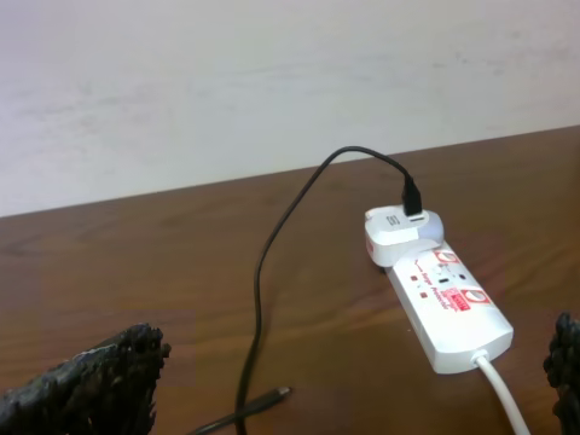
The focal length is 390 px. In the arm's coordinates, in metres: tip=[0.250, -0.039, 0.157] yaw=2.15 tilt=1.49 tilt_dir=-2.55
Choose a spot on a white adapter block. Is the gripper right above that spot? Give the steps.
White adapter block: at (395, 232)
Going straight down, the gripper lands: below the picture
Error right in the picture ≈ 0.029 m
Error up in the picture ≈ 0.232 m
Picture right, in the arm's axes = (cos(yaw), sin(yaw)) = (cos(2.15), sin(2.15)) = (-0.547, 0.837)
Picture up, in the arm's axes = (-sin(yaw), cos(yaw)) = (-0.837, -0.547)
Move = error right * picture right + error up * picture up = 0.029 * (-0.547, 0.837) + 0.232 * (-0.837, -0.547) = (-0.210, -0.103) m
Target = tip + move = (0.250, -0.039) + (-0.210, -0.103) = (0.040, -0.142) m
Length of the move = sqrt((-0.210)^2 + (-0.103)^2) = 0.234 m
Lined up (within 0.02 m)? 0.234 >= 0.02, so no
